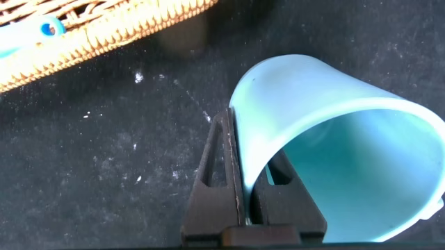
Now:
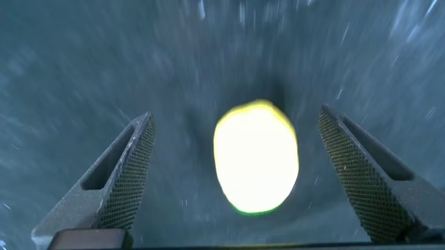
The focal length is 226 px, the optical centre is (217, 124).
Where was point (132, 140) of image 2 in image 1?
on the gripper
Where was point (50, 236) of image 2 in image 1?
on the gripper
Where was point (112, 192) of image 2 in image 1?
on the gripper
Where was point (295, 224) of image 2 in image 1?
out of view
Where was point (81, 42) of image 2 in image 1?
[39, 216]
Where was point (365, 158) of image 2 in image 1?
on the gripper
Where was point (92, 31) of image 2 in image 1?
[48, 208]
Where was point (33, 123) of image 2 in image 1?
out of view
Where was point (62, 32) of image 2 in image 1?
[22, 212]
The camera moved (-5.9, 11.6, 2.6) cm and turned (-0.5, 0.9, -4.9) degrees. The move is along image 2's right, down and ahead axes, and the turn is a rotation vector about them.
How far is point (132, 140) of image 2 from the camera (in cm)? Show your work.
Match in image 1: it moves with the camera, so can't triangulate
Depth ≈ 9.8 cm
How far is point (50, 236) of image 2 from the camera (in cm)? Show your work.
Match in image 1: it moves with the camera, so can't triangulate
Depth ≈ 6.3 cm
